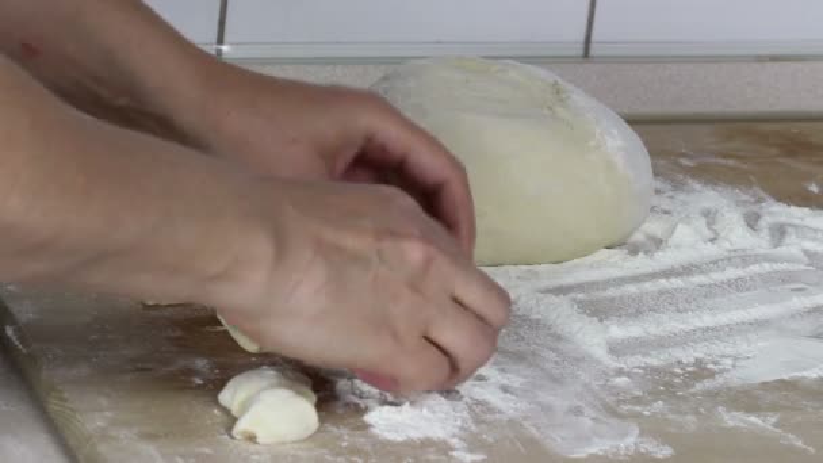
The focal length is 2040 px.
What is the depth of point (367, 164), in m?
1.403
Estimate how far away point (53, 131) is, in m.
1.067
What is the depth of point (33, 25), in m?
1.366
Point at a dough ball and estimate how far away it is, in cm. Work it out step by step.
Pixel: (529, 156)
Endpoints: (408, 64), (630, 232)
Size in pixels = sqrt((630 - 408)**2 + (232 - 64)**2) = 278 px
Physical size ~ 22.0 cm
Distance from the camera = focal length * physical size / size in pixels = 2040 * 22.0 / 278 = 161.4 cm
